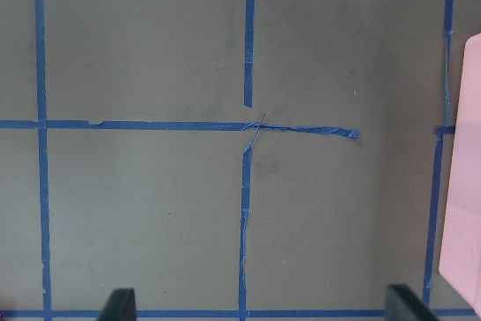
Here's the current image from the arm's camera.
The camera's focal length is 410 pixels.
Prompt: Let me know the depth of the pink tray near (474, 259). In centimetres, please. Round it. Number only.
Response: 44

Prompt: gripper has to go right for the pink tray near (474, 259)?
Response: Yes.

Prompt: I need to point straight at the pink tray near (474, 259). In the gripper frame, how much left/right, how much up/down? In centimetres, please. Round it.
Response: 25 right, 9 down

